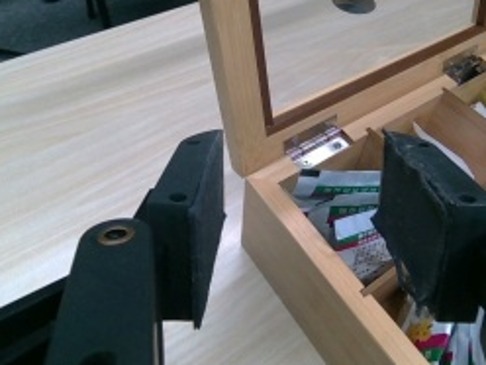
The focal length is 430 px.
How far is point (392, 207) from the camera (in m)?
0.097
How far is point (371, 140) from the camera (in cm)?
24.8
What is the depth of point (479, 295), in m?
0.076
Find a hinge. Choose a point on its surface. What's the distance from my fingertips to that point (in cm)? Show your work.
Where the fingertips would meet: at (304, 173), depth ≈ 11.4 cm
Hinge: at (322, 142), depth ≈ 24.0 cm
Forward = object depth − fingertip depth = 24.0 − 11.4 = 12.6 cm
Right of the fingertips ≈ 2.1 cm
Down from the fingertips ≈ -0.9 cm
Straight-line distance = √(forward² + right² + down²) = √(12.6² + 2.1² + (-0.9)²) = 12.8 cm
